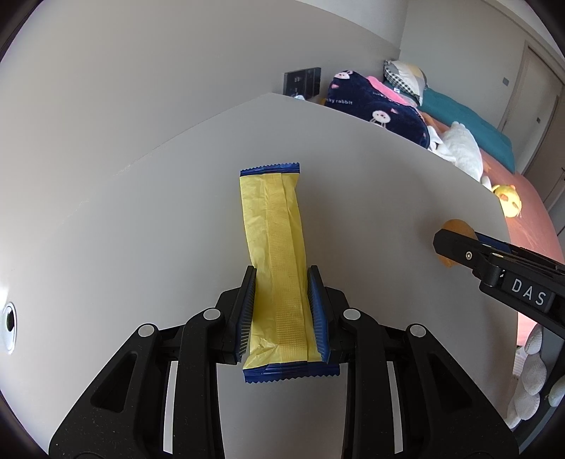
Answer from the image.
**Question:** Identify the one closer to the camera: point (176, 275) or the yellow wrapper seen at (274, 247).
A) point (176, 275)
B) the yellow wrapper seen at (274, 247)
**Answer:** B

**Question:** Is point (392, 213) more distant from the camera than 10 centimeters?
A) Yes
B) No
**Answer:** A

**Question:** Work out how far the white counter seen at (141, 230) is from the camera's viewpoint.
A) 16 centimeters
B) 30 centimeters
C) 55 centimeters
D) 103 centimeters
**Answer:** A

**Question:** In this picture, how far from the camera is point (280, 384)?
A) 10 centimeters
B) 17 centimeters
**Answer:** A

